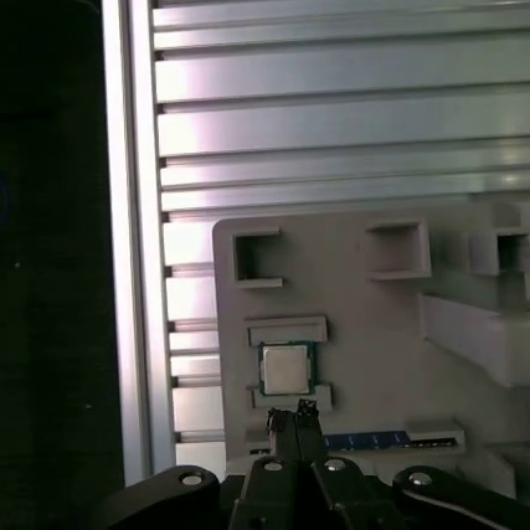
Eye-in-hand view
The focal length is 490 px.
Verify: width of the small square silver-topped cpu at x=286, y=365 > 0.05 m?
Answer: no
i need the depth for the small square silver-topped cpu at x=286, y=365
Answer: 33.2 cm
